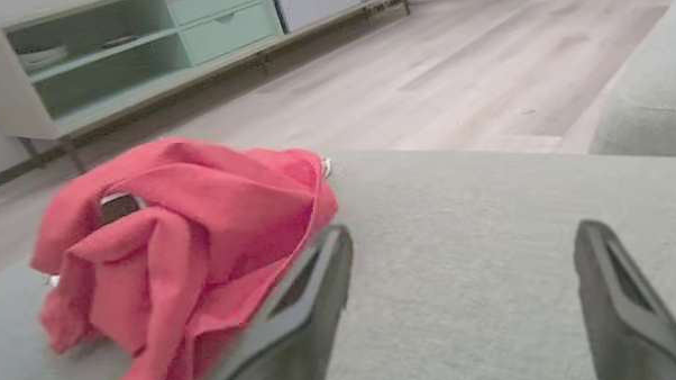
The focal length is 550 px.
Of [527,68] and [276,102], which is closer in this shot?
[527,68]

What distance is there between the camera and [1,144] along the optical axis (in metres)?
2.129

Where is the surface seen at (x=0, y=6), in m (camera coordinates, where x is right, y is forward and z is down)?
(-1.097, 2.072, -0.607)

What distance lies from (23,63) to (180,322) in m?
1.925

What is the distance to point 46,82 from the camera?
201.3cm

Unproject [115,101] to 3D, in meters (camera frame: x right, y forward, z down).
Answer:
(-0.745, 2.087, -0.300)

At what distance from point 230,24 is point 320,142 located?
92.3 cm

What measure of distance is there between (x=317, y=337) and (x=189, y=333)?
0.591ft

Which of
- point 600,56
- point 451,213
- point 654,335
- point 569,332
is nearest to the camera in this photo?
point 654,335

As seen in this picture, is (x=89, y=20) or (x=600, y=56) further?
(x=89, y=20)

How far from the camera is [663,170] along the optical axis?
1.019 ft

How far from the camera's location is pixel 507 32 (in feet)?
7.365

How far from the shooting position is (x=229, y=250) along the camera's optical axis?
0.933 feet

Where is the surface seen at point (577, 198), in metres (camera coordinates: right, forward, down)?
(0.139, 0.305, 0.005)

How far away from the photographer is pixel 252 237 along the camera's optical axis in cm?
29.3

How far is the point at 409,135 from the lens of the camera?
1506 millimetres

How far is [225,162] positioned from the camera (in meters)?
0.320

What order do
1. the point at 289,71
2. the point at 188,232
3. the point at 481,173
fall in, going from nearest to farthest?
the point at 188,232
the point at 481,173
the point at 289,71

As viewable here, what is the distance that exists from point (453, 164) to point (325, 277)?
32.9 centimetres

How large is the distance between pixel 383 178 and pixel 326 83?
1.870 metres

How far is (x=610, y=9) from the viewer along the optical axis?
2.119 m

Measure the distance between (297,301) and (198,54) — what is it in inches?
89.42

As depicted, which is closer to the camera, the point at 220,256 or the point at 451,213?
the point at 220,256
